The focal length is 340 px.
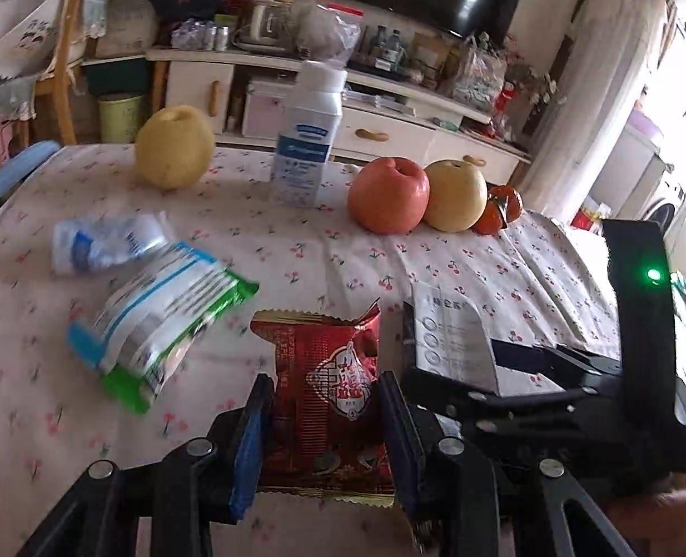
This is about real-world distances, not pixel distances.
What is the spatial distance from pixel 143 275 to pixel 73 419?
0.094 metres

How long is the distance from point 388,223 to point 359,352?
0.664ft

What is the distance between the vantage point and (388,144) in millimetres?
1338

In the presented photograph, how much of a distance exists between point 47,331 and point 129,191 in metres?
0.165

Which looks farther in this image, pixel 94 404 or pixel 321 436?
pixel 94 404

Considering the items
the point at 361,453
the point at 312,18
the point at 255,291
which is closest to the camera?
the point at 361,453

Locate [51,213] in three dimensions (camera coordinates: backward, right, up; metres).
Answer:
(-0.219, -0.258, 0.063)

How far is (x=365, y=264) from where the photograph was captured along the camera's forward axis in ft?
0.913

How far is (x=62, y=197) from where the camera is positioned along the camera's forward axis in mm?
236

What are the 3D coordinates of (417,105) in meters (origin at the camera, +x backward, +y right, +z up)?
(-1.292, 0.319, 0.731)

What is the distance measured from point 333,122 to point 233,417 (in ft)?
0.798

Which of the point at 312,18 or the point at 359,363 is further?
the point at 312,18

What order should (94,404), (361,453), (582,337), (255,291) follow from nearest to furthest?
(361,453) < (94,404) < (255,291) < (582,337)

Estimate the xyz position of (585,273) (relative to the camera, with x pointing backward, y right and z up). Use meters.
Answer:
(-0.412, 0.358, 0.013)

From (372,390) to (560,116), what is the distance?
1838mm

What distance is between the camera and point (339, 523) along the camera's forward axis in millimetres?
132

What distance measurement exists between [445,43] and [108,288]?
1.650m

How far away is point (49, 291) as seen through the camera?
0.169m

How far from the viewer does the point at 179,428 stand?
0.144 m

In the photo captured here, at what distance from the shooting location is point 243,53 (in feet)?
3.227

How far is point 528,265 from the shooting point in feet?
1.215

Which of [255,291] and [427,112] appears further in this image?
[427,112]

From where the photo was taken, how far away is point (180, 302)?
0.174 m
